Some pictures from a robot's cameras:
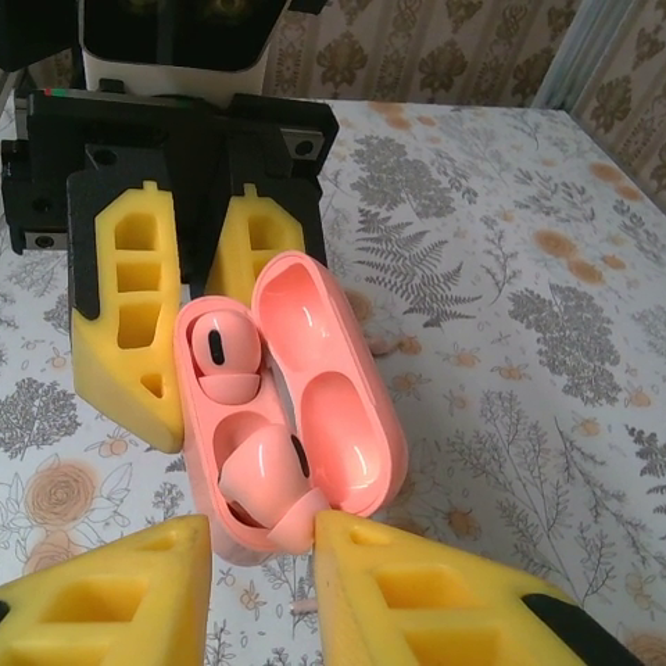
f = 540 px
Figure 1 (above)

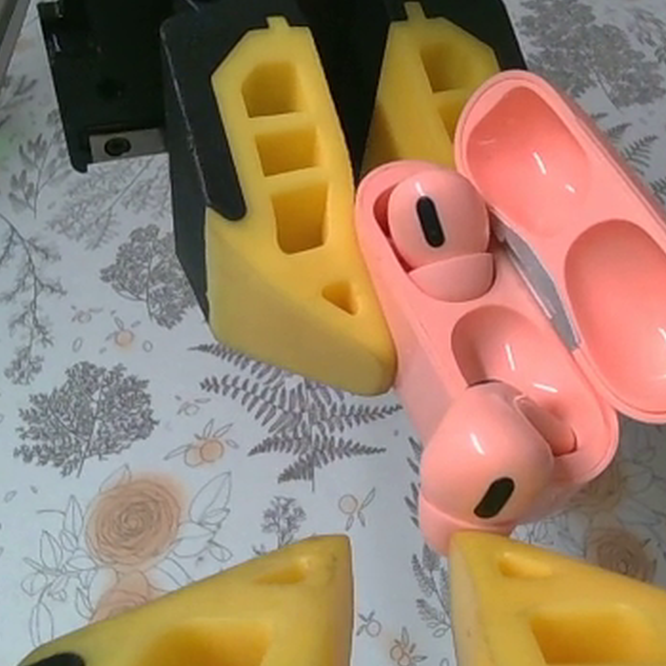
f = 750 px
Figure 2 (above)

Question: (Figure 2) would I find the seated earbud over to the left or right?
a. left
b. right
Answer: b

